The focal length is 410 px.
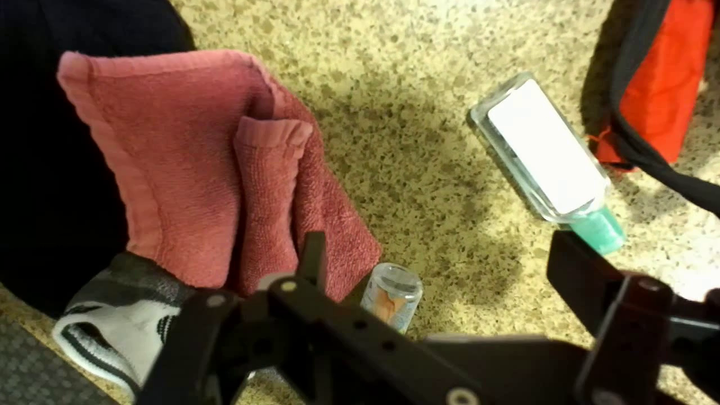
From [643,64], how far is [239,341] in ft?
0.736

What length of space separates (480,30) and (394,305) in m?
0.167

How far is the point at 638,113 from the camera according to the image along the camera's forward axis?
21.1 centimetres

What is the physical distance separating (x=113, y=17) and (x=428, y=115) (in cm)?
17.2

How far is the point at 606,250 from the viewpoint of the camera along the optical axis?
239 millimetres

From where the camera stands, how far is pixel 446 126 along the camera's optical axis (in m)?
0.247

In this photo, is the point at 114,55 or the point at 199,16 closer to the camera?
the point at 114,55

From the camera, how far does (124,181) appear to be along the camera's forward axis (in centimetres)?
16.7

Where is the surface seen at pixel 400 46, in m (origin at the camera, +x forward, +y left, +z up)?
(0.235, -0.021, 0.089)

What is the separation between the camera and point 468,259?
27.5cm

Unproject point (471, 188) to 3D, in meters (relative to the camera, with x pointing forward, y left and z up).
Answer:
(0.259, -0.068, 0.010)

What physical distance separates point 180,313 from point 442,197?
189mm

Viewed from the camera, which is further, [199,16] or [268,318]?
[199,16]

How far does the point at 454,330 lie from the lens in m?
0.295

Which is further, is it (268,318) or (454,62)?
(454,62)

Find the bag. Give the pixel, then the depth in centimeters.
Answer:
(669,78), 20.5 centimeters

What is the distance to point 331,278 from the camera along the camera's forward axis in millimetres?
262

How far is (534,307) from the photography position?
283 millimetres
